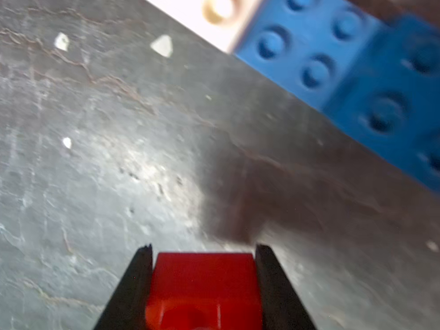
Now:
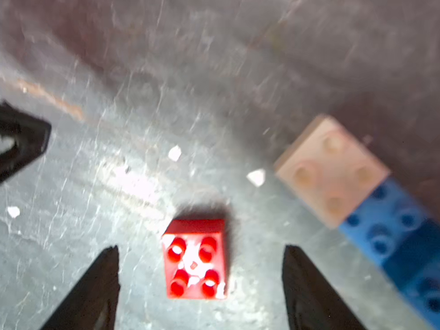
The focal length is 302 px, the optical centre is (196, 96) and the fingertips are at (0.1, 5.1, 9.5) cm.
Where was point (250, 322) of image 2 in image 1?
[185, 230]
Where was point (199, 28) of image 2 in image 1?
out of view
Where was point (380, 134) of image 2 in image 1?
out of view
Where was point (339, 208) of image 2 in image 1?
[228, 15]
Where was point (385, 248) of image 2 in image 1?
[322, 80]
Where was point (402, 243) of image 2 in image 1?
[347, 69]
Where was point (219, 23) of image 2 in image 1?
out of view
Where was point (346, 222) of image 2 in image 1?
[255, 49]
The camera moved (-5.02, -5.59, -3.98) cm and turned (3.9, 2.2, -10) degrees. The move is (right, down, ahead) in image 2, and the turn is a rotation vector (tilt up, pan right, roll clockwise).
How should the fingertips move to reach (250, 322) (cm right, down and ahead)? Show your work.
In image 1: (185, 230)
Lens distortion: small
With the camera's turn undone = (185, 230) rotated by (-3.9, -2.2, 10) degrees = (147, 251)
Parallax in x = 147 - 250 = -103 px
Pixels from centre = 147 - 196 = -49 px
Depth = (focal length × move right - pixels from centre × move ahead) / parallax = (302 × (-5.02) - (-49) × (-3.98)) / (-103) = (-1516.04 - 195.02) / (-103) = -1711.06 / (-103) = 16.6 cm
Right of the camera ≈ 3.0 cm
Down from the camera ≈ 11.6 cm
Offset = (right, down, depth) - fingertips = (3.0, 11.6, 16.6) - (0.1, 5.1, 9.5) = (2.9, 6.5, 7.1) cm
Between the fingers? no
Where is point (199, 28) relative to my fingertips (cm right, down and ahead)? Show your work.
In image 1: out of view, so can't triangulate
Estimated depth ≈ 17.4 cm
Right of the camera ≈ 0.1 cm
Down from the camera ≈ -3.7 cm
Offset = (right, down, depth) - fingertips = (0.1, -3.7, 17.4) - (0.1, 5.1, 9.5) = (0.0, -8.8, 7.9) cm
Between the fingers? no
